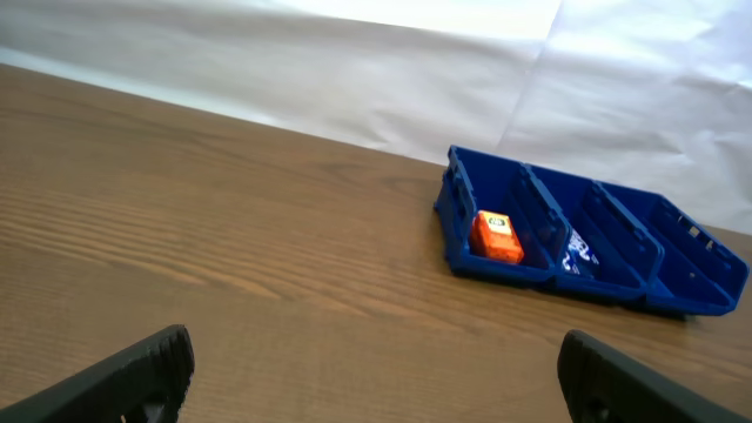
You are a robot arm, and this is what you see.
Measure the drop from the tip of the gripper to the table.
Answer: approx. 16.6 cm
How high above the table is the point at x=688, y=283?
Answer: approx. 3.5 cm
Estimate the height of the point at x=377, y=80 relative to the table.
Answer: approx. 11.1 cm
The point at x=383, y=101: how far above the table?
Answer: approx. 8.4 cm
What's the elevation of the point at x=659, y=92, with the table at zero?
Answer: approx. 19.1 cm
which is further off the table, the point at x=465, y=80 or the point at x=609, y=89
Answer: the point at x=609, y=89
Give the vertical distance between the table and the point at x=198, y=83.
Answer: approx. 4.2 cm
